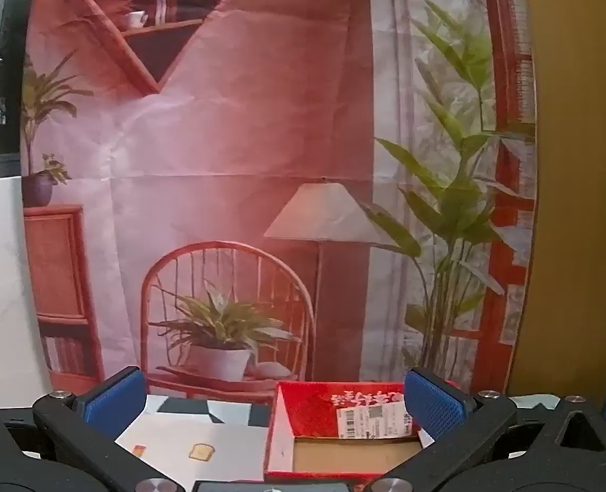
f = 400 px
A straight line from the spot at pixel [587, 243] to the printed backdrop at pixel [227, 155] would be 83.5 cm long.
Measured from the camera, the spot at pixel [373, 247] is 84.6 cm away.
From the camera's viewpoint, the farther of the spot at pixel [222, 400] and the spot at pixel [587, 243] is the spot at pixel [222, 400].
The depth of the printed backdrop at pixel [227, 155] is 82.1 cm.
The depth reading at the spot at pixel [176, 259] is 86.8 cm.
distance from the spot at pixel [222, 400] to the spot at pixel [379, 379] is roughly 39.0 cm
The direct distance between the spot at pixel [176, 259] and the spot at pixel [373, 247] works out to 43.8 cm.
